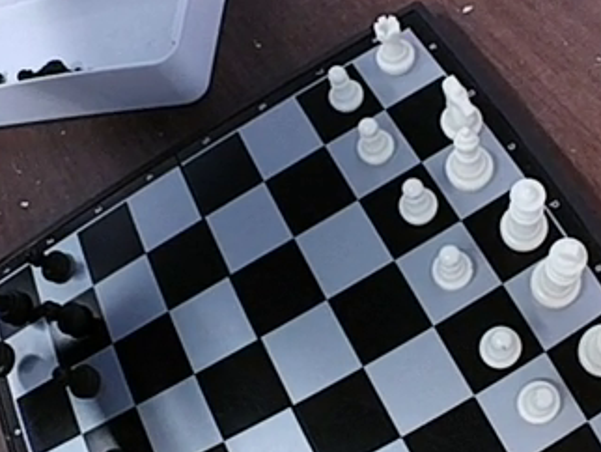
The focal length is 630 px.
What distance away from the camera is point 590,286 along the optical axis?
227 millimetres

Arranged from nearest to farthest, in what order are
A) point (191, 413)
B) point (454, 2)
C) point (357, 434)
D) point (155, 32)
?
point (357, 434)
point (191, 413)
point (454, 2)
point (155, 32)

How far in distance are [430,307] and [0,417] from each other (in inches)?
8.35

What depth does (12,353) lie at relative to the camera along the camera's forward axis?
277 millimetres

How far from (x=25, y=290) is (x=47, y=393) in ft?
0.184

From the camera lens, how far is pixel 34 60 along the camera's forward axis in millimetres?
379

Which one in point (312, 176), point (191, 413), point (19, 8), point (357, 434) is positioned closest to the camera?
point (357, 434)

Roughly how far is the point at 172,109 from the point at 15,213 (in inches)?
4.40

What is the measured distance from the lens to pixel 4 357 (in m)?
0.273

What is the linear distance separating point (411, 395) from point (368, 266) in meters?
0.055

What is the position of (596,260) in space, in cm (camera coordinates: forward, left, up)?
(23.0, -11.6, -1.4)

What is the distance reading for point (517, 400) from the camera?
0.221 metres

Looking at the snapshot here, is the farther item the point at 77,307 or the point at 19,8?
the point at 19,8

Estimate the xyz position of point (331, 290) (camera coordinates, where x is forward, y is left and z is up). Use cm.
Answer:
(25.8, -1.2, -2.6)

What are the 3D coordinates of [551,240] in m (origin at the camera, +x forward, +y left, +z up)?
(0.237, -0.099, -0.006)

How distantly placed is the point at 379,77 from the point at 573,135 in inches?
3.67

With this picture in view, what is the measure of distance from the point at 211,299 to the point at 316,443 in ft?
0.252

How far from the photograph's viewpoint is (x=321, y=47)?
32.1 cm

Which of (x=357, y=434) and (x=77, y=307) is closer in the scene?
(x=357, y=434)

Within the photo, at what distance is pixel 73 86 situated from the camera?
0.319 m

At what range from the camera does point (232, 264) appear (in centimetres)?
27.4

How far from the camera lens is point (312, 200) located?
0.274m

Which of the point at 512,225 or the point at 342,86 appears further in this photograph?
the point at 342,86
